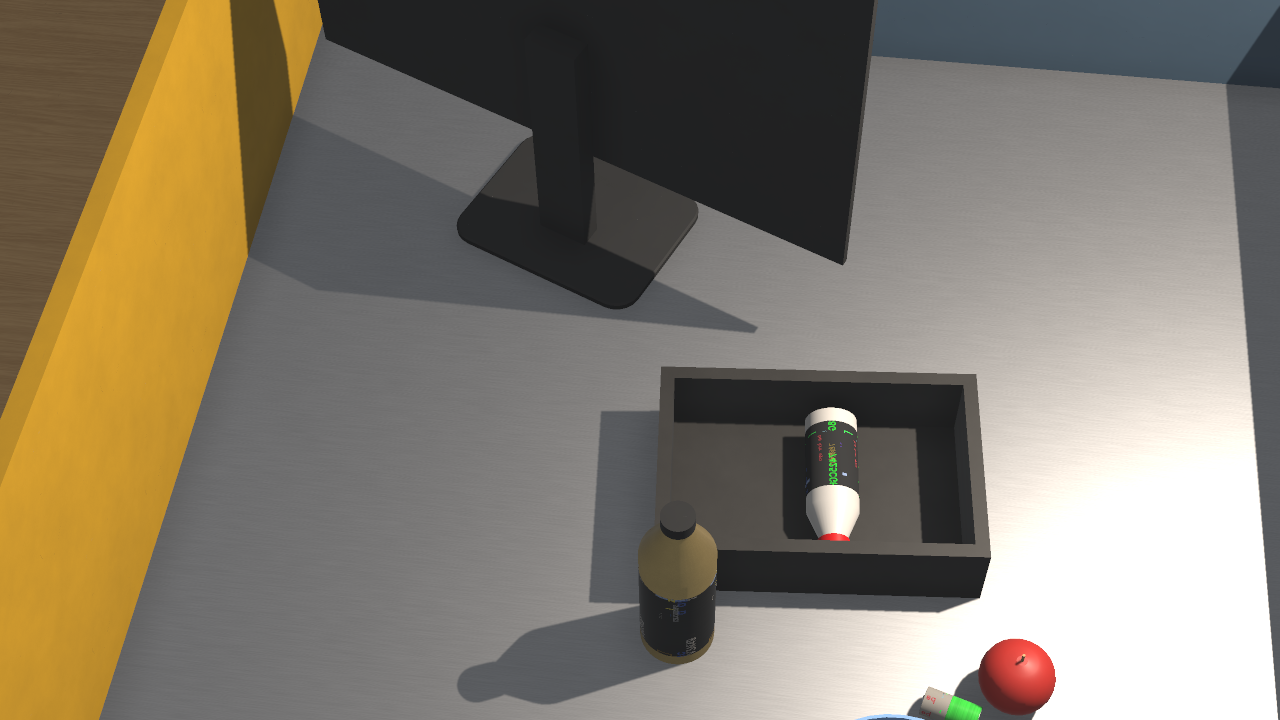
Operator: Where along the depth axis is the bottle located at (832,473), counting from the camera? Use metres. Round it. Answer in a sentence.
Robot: The z-distance from the camera to the bottle located at (832,473) is 1.7 m.
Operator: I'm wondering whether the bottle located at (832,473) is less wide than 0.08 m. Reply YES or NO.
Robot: YES.
